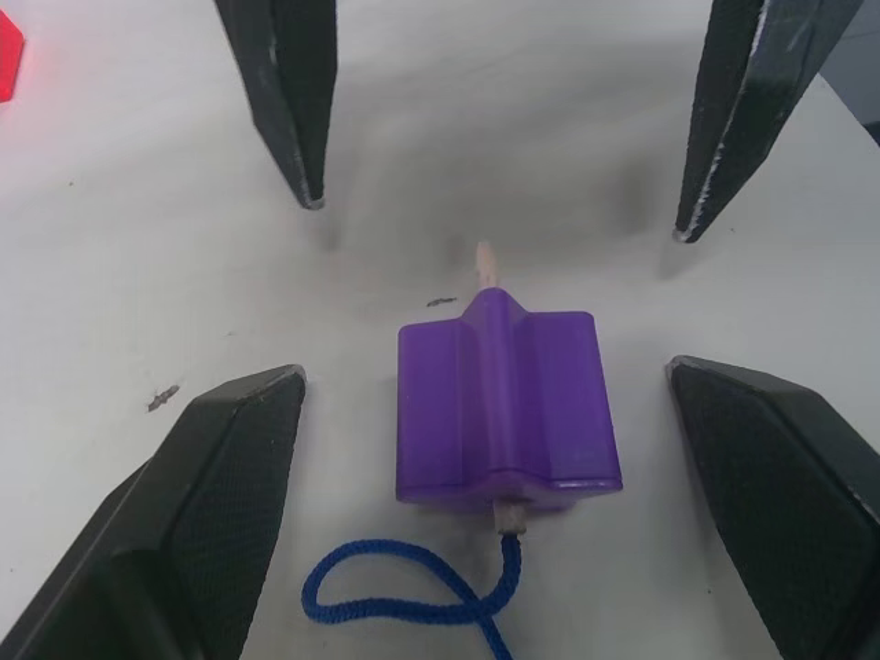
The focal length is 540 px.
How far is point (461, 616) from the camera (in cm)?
8.6
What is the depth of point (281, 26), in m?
0.089
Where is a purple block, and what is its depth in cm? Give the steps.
Pixel: (505, 409)
Opposite edges: (399, 398), (605, 398)
Span in the image = 605 − 399 = 206 px
Actual span ≈ 3.1 cm
Distance from the camera = focal length × actual span ÷ span in the image = 540 × 3.1 ÷ 206 = 8.1 cm
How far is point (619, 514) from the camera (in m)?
0.092
